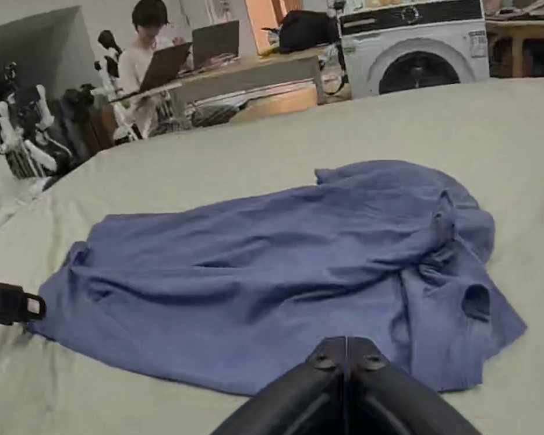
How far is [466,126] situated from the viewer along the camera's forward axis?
55.4cm

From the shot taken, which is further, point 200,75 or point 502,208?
point 200,75

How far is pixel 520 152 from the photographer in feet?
1.35

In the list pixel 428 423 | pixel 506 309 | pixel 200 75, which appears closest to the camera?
pixel 428 423

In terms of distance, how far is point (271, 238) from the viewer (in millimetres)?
407

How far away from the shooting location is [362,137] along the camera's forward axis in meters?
0.66

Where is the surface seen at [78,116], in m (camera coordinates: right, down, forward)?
(-2.896, -1.384, 4.255)

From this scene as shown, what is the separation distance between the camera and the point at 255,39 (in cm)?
584.6

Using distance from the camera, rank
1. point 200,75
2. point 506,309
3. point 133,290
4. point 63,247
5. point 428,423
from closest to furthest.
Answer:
1. point 428,423
2. point 506,309
3. point 133,290
4. point 63,247
5. point 200,75

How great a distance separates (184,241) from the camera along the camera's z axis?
1.553 ft

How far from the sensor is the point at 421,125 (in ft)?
2.03

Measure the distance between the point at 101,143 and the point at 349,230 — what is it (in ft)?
16.54

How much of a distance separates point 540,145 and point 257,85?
1097 mm

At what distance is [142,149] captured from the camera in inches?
47.04

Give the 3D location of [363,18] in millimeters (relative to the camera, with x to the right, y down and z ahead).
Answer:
(326, -780, 1104)

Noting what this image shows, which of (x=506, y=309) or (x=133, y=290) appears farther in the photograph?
(x=133, y=290)

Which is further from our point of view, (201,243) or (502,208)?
(201,243)

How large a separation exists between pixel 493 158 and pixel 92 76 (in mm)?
5505

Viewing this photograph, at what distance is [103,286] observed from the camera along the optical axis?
1.426 ft

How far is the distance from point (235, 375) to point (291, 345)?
5.6 centimetres

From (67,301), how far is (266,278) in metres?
0.32

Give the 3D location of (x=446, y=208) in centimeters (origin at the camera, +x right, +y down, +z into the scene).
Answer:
(19.1, -0.9, 32.9)

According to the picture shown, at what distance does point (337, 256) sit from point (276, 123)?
69.1 centimetres
